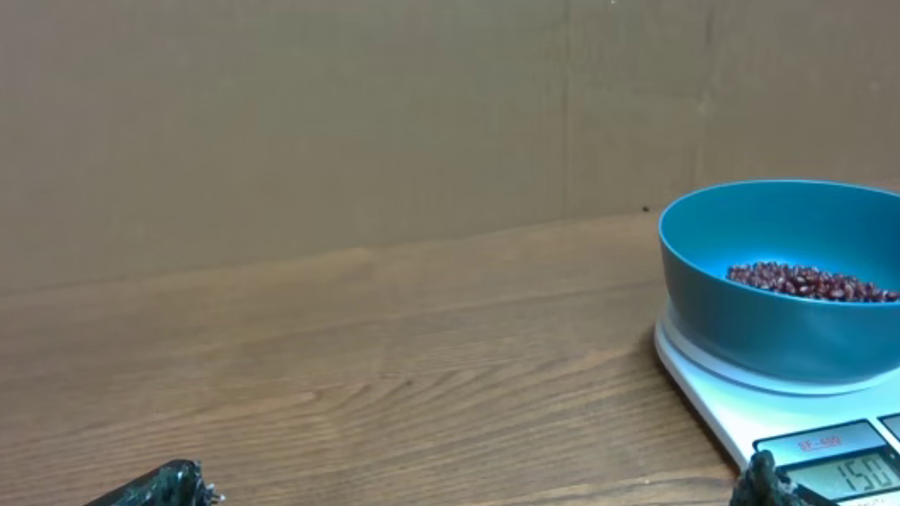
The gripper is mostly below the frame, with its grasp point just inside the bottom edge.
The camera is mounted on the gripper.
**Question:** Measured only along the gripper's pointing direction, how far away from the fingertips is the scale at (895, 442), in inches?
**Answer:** 6.0 in

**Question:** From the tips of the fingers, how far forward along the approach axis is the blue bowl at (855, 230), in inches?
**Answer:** 11.0 in

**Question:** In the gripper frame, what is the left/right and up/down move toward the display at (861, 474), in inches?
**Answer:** 7.5 in right / 5.0 in down

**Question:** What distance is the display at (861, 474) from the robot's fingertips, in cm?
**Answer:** 26.7 cm

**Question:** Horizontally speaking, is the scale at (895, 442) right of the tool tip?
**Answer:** yes

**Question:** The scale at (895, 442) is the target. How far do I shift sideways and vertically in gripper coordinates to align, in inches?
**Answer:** 8.6 in right / 4.8 in down

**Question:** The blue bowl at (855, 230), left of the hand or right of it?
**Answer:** right

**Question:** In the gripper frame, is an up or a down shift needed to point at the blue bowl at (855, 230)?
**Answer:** down

